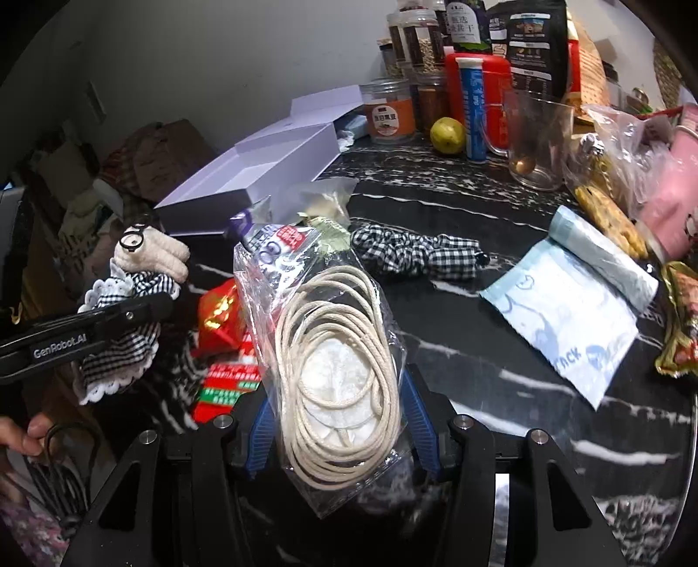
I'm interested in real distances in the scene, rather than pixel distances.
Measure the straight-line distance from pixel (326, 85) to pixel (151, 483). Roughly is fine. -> ~78 centimeters
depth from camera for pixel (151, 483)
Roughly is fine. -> ~4 centimeters
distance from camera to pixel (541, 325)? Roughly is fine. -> ~14 centimeters
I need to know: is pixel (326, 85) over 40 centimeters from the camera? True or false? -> True
